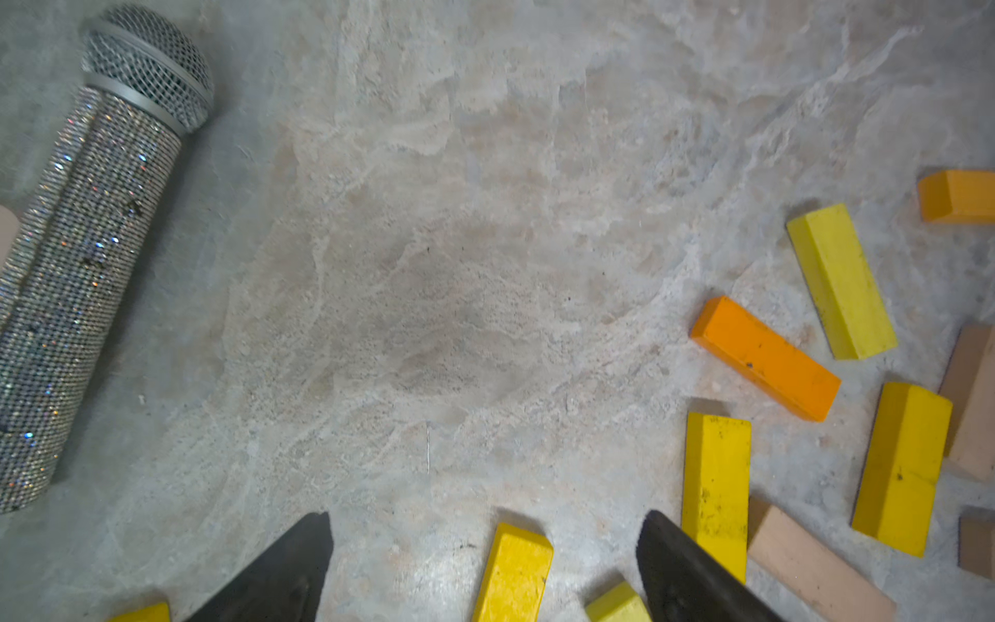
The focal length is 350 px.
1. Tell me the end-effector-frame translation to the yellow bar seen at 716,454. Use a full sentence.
The hand-frame displacement from the fingertips to the yellow bar seen at 716,454 is 13cm right, 6cm down and 8cm forward.
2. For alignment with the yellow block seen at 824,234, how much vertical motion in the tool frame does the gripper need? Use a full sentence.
Looking through the wrist camera, the vertical separation between the gripper's forward line and the yellow block seen at 824,234 is 4cm up.
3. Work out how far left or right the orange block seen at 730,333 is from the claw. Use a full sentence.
Measured left/right from the fingertips, the orange block seen at 730,333 sits 14cm right.
